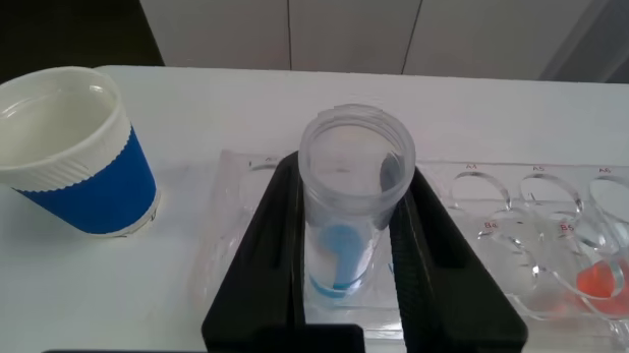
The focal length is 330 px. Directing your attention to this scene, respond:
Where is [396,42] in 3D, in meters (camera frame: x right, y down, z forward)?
(0.270, -0.443, 1.084)

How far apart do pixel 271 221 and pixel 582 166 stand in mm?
287

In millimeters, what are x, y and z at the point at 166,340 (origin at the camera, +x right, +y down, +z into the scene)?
(-84, 93, 185)

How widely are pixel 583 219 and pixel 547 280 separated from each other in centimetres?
6.7

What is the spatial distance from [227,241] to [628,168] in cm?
31.8

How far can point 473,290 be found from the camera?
0.239 feet

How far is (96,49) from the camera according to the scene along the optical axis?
5.377ft

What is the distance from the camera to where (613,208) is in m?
0.24

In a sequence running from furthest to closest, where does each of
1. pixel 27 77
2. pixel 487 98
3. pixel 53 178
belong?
1. pixel 487 98
2. pixel 27 77
3. pixel 53 178

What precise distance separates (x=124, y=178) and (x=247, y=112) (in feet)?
0.43

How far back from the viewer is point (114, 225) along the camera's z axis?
0.686 feet

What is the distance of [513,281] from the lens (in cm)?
20.3

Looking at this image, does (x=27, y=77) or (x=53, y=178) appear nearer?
(x=53, y=178)

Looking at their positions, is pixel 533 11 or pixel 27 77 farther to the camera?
pixel 533 11

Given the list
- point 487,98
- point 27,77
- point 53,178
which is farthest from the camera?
point 487,98

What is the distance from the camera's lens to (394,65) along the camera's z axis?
1.15 meters

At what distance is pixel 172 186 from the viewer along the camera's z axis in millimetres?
247

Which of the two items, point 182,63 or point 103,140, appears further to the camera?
point 182,63

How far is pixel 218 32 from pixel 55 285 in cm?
91.9

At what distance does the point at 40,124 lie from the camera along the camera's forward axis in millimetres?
180

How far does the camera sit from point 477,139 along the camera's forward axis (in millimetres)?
279

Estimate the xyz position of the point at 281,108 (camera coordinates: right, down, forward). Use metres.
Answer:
(-0.030, -0.062, 0.301)

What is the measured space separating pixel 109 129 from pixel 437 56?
1.07 m
